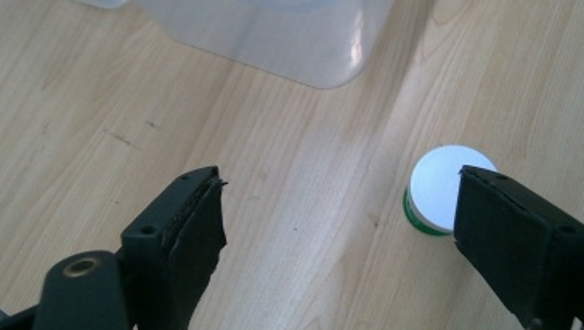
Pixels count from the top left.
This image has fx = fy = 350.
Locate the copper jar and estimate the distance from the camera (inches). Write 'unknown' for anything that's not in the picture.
unknown
At which pixel can you see a small jar, and how far away, in inches? Write 'unknown' for anything that's not in the picture.
<437, 193>, 6.1 inches
